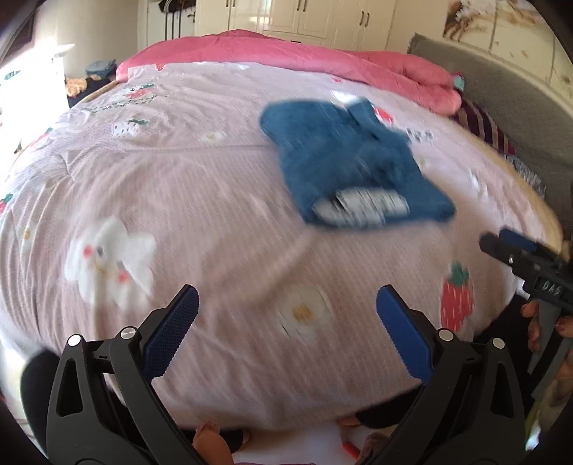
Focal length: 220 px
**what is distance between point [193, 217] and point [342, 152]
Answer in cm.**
12.7 centimeters

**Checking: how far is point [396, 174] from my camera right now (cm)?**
20.4 centimeters

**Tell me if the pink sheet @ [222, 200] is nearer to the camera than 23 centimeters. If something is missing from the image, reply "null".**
yes

